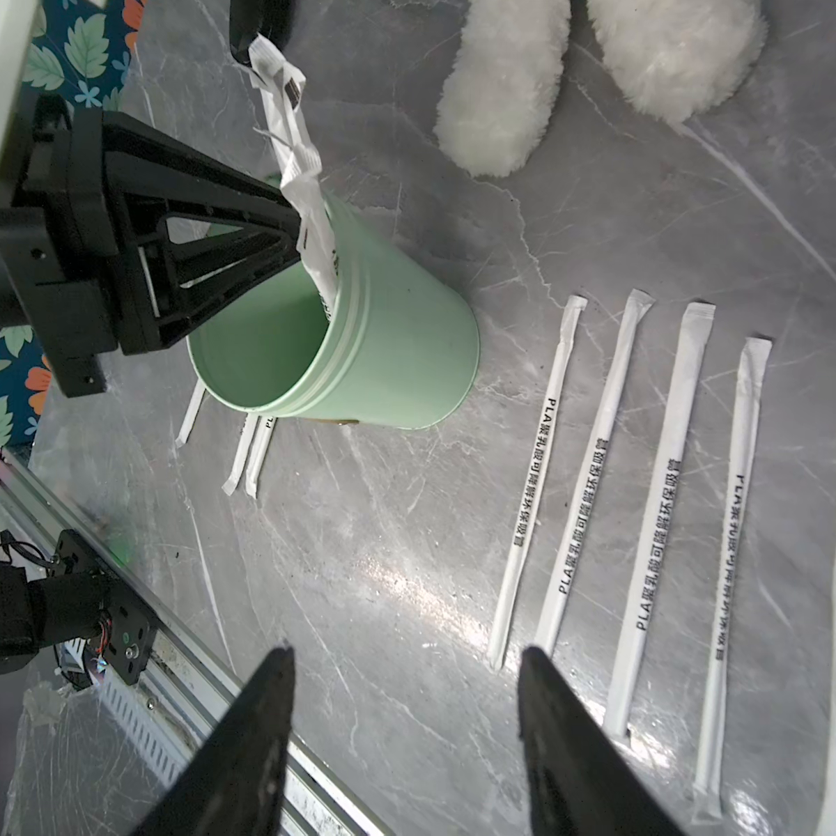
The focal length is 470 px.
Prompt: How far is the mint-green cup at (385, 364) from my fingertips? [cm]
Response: 16 centimetres

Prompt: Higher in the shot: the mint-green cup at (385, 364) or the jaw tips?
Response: the mint-green cup at (385, 364)

